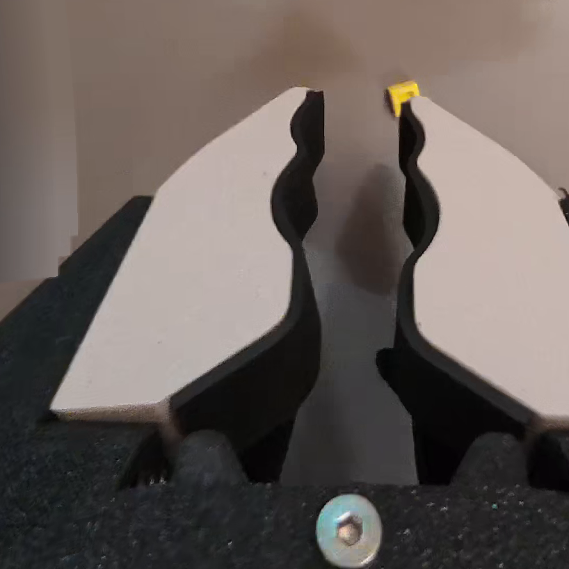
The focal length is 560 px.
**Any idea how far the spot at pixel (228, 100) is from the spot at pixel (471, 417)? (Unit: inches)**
approx 4.6 inches

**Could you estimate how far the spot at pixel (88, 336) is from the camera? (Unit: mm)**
I'd say 78 millimetres.

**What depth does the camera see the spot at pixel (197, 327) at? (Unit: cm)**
Estimated at 7.7 centimetres.

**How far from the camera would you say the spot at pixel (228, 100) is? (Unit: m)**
Estimated at 0.156 metres.

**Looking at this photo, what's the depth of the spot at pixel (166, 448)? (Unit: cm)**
Looks like 7.1 centimetres.

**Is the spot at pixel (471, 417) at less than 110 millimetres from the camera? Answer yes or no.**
Yes.

